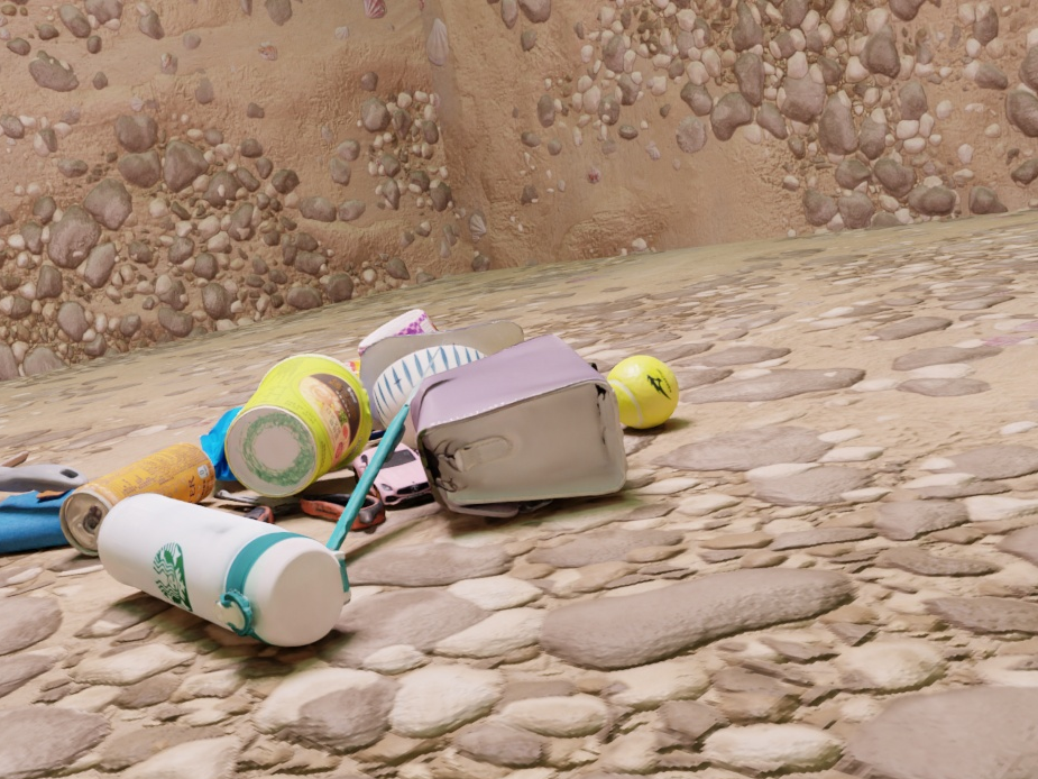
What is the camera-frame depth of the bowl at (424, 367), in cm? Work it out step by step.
Opposite edges: (477, 349), (402, 441)
Real span parallel to the image plane: about 10.9 cm
Apparent span = sqrt((477 - 402)^2 + (441 - 349)^2) = 119 px
Focal length: about 1030 px
Depth = focal length * real span / apparent span = 1030 * 10.9 / 119 = 94.3 cm
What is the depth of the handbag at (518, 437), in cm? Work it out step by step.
Opposite edges: (414, 446), (617, 401)
Real span parallel to the image plane: about 16.1 cm
Apparent span = sqrt((617 - 414)^2 + (446 - 401)^2) = 208 px
Depth = focal length * real span / apparent span = 1030 * 16.1 / 208 = 79.7 cm
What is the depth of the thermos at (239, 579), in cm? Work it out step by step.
Opposite edges: (100, 525), (341, 611)
Real span parallel to the image plane: about 15.7 cm
Apparent span = sqrt((341 - 100)^2 + (611 - 525)^2) = 256 px
Depth = focal length * real span / apparent span = 1030 * 15.7 / 256 = 63.2 cm
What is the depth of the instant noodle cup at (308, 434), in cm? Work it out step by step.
Opposite edges: (227, 429), (372, 428)
Real span parallel to the image plane: about 12.3 cm
Apparent span = sqrt((372 - 227)^2 + (429 - 428)^2) = 145 px
Depth = focal length * real span / apparent span = 1030 * 12.3 / 145 = 87.4 cm
